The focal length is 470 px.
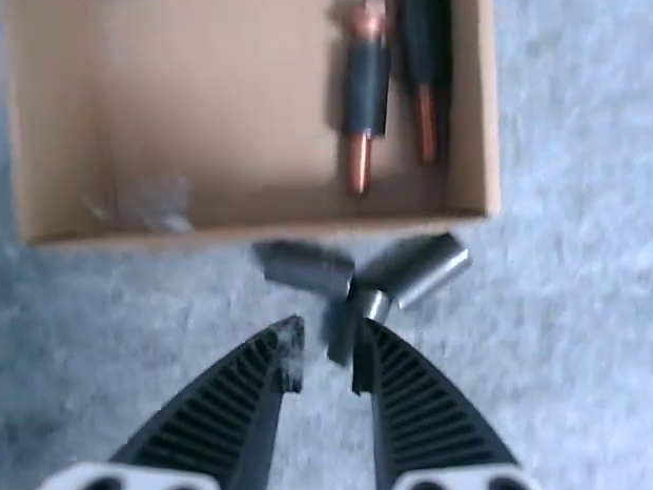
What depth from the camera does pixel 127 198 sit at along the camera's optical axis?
20.6 centimetres

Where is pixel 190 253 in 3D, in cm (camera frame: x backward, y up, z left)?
(-20.7, -0.4, 5.9)

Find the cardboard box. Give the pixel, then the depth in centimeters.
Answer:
(257, 229), 15.6 centimeters

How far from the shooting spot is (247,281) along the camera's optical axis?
0.205m

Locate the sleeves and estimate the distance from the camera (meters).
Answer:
(413, 265), 0.186 meters

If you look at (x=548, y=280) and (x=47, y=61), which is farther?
(x=548, y=280)

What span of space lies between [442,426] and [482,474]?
0.045 ft

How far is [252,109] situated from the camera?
0.656 ft

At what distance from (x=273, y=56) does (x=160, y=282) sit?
108mm

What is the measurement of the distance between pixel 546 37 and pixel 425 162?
0.233 ft

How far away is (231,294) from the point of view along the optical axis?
0.677 feet

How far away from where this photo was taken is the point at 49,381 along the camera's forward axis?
0.216 metres

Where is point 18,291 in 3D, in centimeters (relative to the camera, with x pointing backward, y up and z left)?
(-21.5, -2.1, 13.6)

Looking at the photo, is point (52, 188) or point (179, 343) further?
point (179, 343)

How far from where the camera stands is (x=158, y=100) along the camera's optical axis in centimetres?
20.3

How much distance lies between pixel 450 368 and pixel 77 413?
16.6 cm

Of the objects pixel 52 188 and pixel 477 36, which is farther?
pixel 52 188

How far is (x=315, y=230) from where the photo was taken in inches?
5.99

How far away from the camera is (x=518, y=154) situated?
0.630 feet
